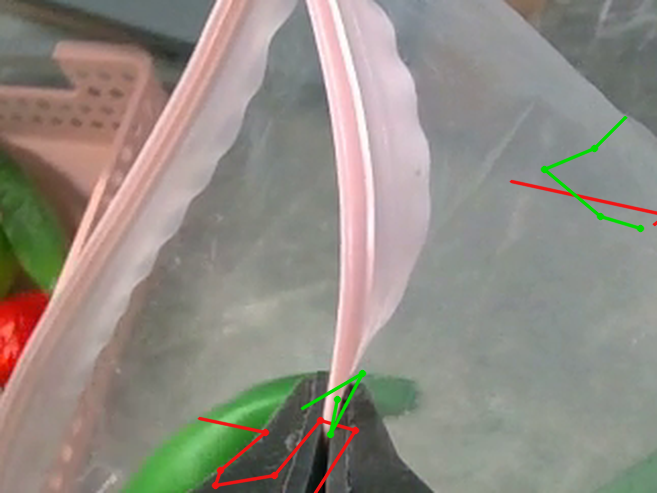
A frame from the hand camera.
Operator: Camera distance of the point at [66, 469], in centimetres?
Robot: 18.4 cm.
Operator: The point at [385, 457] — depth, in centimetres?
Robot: 10.5 cm.
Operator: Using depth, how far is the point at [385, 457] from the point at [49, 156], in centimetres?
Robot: 48.2 cm.
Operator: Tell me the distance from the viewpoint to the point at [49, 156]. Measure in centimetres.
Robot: 54.7 cm.
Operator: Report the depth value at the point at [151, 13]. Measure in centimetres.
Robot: 27.9 cm.
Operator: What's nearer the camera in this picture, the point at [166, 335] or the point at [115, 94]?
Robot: The point at [166, 335].
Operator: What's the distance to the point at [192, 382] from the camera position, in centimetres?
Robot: 18.9 cm.
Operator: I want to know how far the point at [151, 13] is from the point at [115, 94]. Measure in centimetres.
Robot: 22.9 cm.
